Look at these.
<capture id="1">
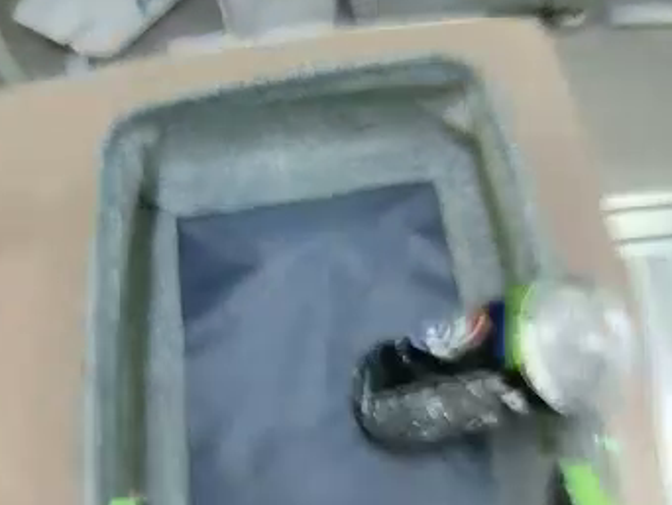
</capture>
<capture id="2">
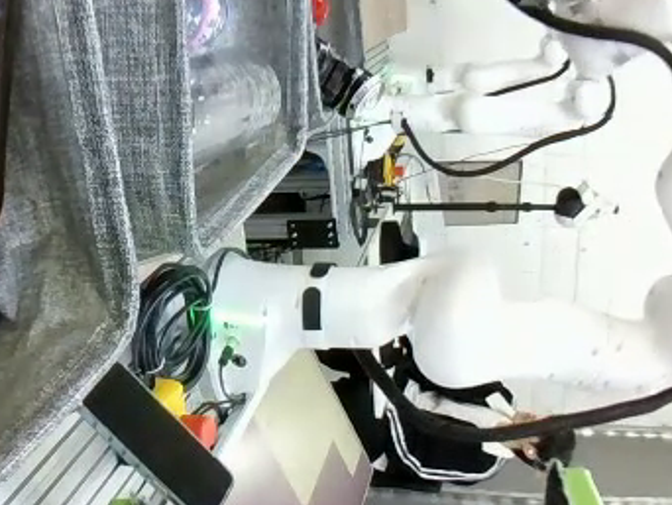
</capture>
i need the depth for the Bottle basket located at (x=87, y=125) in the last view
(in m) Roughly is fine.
0.29
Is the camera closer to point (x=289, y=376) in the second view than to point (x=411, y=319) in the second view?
no
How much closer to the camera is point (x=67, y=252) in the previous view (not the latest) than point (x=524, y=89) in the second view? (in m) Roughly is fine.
1.40
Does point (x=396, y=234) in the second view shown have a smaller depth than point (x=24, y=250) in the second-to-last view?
no
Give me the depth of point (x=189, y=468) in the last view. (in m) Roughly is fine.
0.58
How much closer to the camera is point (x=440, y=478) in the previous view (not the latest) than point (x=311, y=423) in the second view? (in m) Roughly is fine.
0.82
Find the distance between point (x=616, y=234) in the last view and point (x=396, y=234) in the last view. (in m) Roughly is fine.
1.63
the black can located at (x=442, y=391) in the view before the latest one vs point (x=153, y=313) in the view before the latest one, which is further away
point (x=153, y=313) in the view before the latest one
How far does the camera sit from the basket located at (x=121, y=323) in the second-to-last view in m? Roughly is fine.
0.35
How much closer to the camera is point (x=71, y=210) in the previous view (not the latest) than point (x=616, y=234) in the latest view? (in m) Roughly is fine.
2.88
